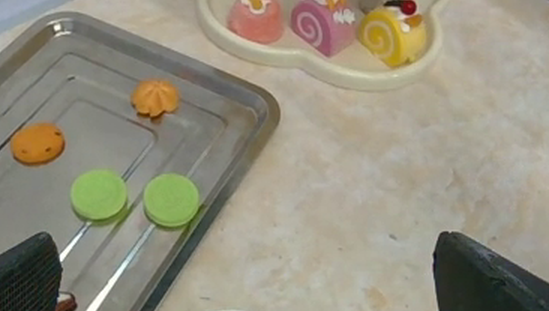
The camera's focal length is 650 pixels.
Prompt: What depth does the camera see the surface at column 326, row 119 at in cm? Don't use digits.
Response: Fifty-nine centimetres.

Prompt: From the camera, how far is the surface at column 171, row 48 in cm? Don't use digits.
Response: Sixty-two centimetres.

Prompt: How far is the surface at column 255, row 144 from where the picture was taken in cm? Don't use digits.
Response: Fifty-six centimetres.

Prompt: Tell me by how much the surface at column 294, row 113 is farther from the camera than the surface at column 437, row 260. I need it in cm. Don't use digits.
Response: Forty-four centimetres.

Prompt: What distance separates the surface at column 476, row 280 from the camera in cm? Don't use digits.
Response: Twelve centimetres.

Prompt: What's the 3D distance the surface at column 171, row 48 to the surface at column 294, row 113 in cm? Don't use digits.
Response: Fourteen centimetres.

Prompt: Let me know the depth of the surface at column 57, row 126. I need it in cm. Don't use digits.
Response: Fifty-five centimetres.

